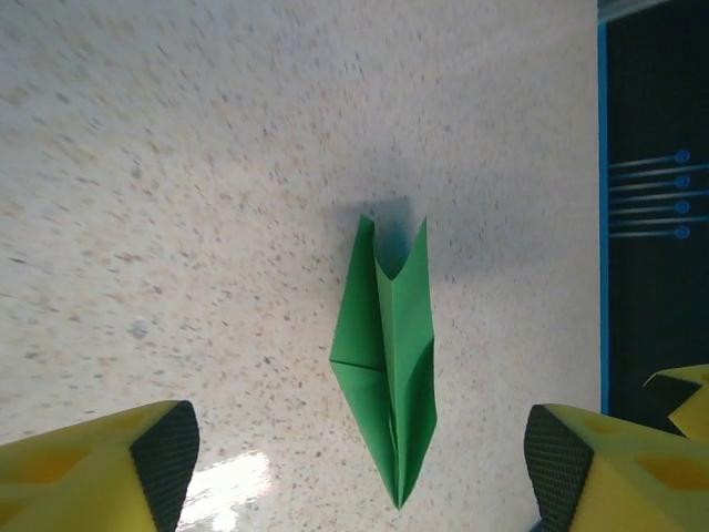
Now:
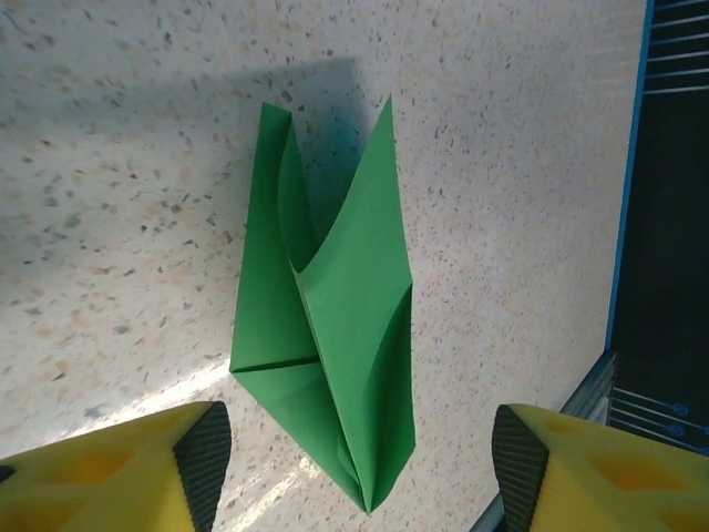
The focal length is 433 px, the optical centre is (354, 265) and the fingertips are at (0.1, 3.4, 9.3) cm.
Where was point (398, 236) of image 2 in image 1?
[427, 300]
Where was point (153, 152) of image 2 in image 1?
[312, 231]
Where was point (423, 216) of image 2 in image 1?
[442, 292]
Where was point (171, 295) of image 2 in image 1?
[308, 305]
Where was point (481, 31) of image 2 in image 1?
[478, 186]
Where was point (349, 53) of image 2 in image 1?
[404, 194]
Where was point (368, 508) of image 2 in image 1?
[400, 499]
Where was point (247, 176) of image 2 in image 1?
[350, 250]
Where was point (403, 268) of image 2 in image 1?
[428, 324]
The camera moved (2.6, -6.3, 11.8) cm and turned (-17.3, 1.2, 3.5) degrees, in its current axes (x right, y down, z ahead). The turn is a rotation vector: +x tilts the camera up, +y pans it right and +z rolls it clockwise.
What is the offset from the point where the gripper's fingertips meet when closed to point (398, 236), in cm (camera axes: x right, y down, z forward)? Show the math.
Same point in image 1: (427, 300)
Lens distortion: small
Without the rotation = (427, 300) rotated by (17.3, -1.2, -3.5) degrees = (417, 163)
Disparity in y = 163 − 236 = -73 px
Pixels from centre = 163 − 265 = -102 px
Depth = (focal length × move down − pixels from centre × move ahead) ÷ disparity = (433 × (-6.3) − (-102) × 11.8) ÷ (-73) = (-2727.9 − (-1203.6)) ÷ (-73) = -1524.3 ÷ (-73) = 20.9 cm
Right of the camera = (x − centre x) × depth ÷ focal length = (398 − 354) × 20.9 ÷ 433 = 2.1 cm
Down from the camera = (y − centre y) × depth ÷ focal length = (236 − 265) × 20.9 ÷ 433 = -1.4 cm
Offset = (right, down, depth) − fingertips = (2.1, -1.4, 20.9) − (0.1, 3.4, 9.3) = (2.0, -4.8, 11.6) cm
Would closing now pinch that exact spot? no
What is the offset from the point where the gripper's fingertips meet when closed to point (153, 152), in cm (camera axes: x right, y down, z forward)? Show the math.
Same point in image 1: (312, 231)
Lens distortion: small
Without the rotation = (312, 231) rotated by (17.3, -1.2, -3.5) degrees = (293, 95)
Disparity in x = 293 − 153 = 140 px
Pixels from centre = 293 − 354 = -61 px
Depth = (focal length × move right − pixels from centre × move ahead) ÷ disparity = (433 × 2.6 − (-61) × 11.8) ÷ 140 = (1125.8 − (-719.8)) ÷ 140 = 1845.6 ÷ 140 = 13.2 cm
Right of the camera = (x − centre x) × depth ÷ focal length = (153 − 354) × 13.2 ÷ 433 = -6.1 cm
Down from the camera = (y − centre y) × depth ÷ focal length = (152 − 265) × 13.2 ÷ 433 = -3.4 cm
Offset = (right, down, depth) − fingertips = (-6.1, -3.4, 13.2) − (0.1, 3.4, 9.3) = (-6.2, -6.8, 3.9) cm
Would closing now pinch that exact spot? no
